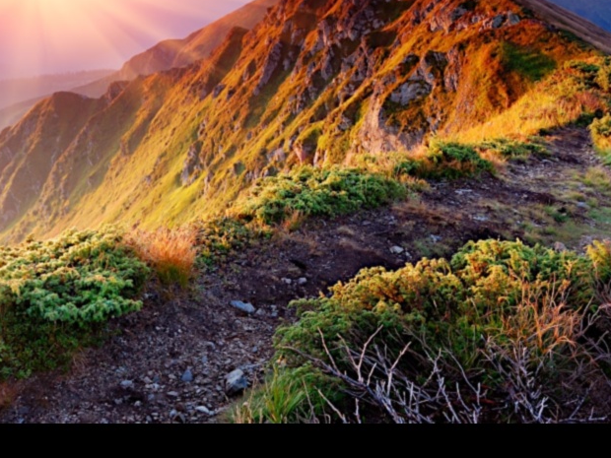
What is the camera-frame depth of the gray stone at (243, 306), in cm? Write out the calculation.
Edges: (229, 302), (255, 311)
Physical span parallel to the image plane ≈ 30.8 cm
Span in pixels = √((255 − 229)² + (311 − 302)²) = 28 px
Focal length ≈ 460 px
Depth = focal length × physical span / span in pixels = 460 × 30.8 / 28 = 506.0 cm
